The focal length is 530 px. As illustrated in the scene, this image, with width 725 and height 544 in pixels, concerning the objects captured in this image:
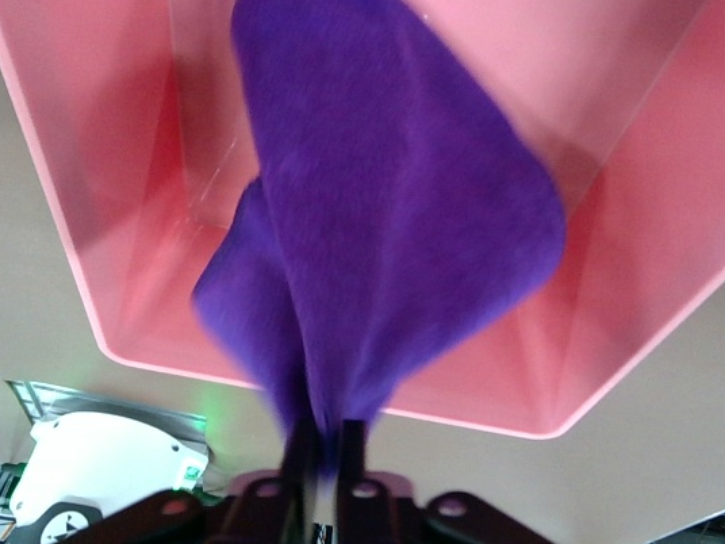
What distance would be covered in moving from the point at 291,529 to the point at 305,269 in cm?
6.6

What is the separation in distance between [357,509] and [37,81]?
6.09 inches

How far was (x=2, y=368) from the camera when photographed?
1.641ft

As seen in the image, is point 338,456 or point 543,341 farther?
point 543,341

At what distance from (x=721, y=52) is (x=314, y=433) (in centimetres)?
19.9

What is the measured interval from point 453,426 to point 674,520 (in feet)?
1.10

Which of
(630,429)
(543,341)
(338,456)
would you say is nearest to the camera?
(338,456)

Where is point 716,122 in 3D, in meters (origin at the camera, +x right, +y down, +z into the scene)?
(0.130, -0.055, 0.187)

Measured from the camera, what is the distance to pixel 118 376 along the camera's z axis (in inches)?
19.25

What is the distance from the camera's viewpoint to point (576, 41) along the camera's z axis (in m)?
0.22

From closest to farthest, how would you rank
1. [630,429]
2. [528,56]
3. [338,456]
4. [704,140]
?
[338,456], [704,140], [528,56], [630,429]

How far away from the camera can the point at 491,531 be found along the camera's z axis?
0.10m

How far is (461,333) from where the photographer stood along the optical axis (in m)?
0.17

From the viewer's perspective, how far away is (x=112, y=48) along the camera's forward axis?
19.4 cm

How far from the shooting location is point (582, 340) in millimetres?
256

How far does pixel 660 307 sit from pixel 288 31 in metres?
0.17

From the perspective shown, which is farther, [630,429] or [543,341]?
[630,429]

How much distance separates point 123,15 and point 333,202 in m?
0.12

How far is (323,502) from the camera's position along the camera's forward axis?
150 mm

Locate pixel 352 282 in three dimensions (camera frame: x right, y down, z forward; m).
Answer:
(-0.003, 0.003, 0.149)

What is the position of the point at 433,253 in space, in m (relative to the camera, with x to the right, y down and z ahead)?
(0.023, -0.006, 0.169)

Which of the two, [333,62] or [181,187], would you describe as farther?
[181,187]

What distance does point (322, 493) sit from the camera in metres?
0.15
